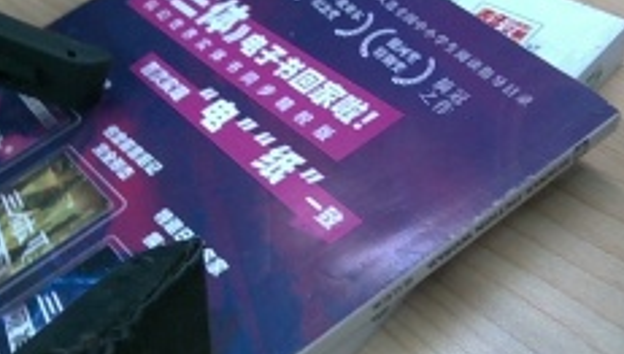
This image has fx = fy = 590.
The spot at pixel (x=622, y=36) has a depth from the camera of 18 centimeters.
The distance from the camera to the spot at pixel (x=31, y=112) is 23 centimeters.
For the spot at pixel (x=104, y=236) versus the spot at pixel (x=341, y=285), closer to the camera is the spot at pixel (x=341, y=285).
From the lens, the spot at pixel (x=349, y=298) is about 14 centimeters away.
The estimated depth of the spot at pixel (x=347, y=228) from the camera is 15 centimeters.
In camera coordinates, the spot at pixel (x=447, y=125) has a depth of 16 centimeters.
